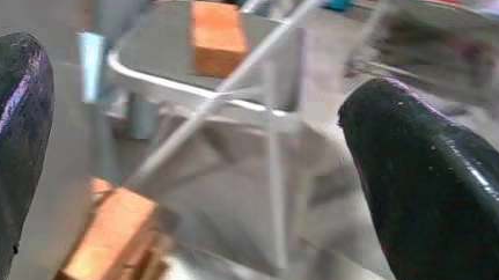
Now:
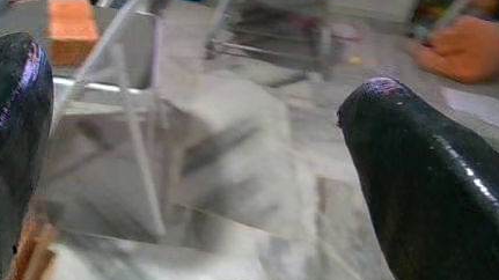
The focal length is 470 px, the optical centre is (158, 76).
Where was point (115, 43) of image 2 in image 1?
[267, 58]
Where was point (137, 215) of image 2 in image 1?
[257, 241]
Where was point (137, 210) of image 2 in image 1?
[257, 235]
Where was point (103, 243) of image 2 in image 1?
[218, 265]
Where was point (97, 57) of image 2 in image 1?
[246, 71]
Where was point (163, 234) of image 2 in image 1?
[284, 268]
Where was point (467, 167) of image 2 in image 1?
on the gripper
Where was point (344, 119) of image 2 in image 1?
on the gripper
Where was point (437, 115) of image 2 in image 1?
on the gripper
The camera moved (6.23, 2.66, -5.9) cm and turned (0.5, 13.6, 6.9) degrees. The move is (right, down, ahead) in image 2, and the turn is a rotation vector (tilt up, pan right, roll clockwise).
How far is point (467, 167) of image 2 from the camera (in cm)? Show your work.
In image 1: it moves with the camera, so can't triangulate
Estimated depth ≈ 6.8 cm
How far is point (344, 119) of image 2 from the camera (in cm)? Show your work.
In image 1: it moves with the camera, so can't triangulate
Estimated depth ≈ 10.6 cm
